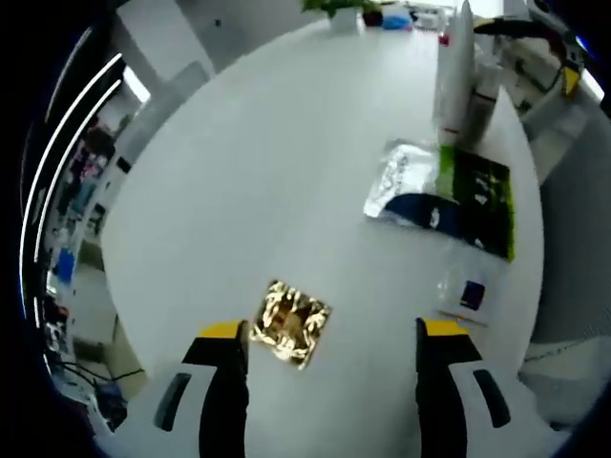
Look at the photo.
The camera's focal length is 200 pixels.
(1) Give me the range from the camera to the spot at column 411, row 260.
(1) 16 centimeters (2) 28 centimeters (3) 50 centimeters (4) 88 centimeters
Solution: (1)
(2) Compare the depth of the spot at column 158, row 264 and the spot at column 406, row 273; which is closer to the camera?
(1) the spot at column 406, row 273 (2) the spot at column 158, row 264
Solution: (1)
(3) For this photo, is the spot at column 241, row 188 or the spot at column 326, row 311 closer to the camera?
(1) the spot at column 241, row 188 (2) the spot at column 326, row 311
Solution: (2)
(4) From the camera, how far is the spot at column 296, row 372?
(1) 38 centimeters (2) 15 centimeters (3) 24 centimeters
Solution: (2)
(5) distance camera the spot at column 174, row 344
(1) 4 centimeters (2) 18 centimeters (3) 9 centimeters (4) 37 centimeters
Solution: (2)
